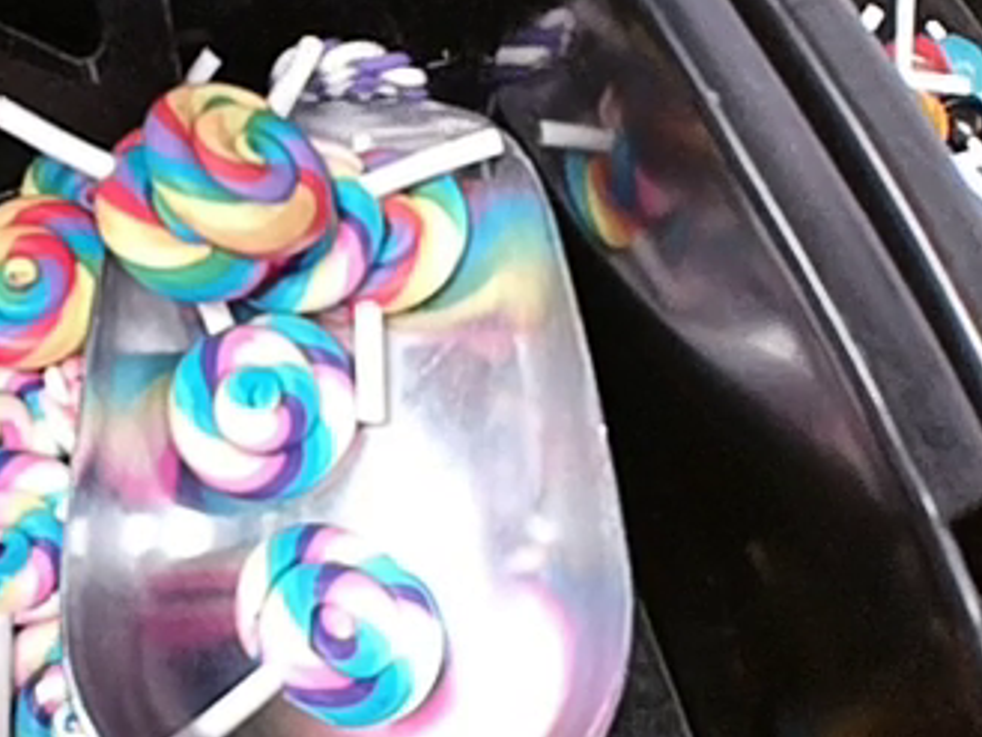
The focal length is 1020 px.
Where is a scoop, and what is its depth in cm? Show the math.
Location: (488, 490)
Endpoints: (80, 720), (627, 583)
Apparent span = sqrt((627 - 80)^2 + (720 - 583)^2) = 564 px
Physical span: about 5.6 cm
Depth = focal length * physical span / apparent span = 1020 * 5.6 / 564 = 10.1 cm
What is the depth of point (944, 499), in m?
0.074
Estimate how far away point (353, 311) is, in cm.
12.4
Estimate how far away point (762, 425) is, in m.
0.098
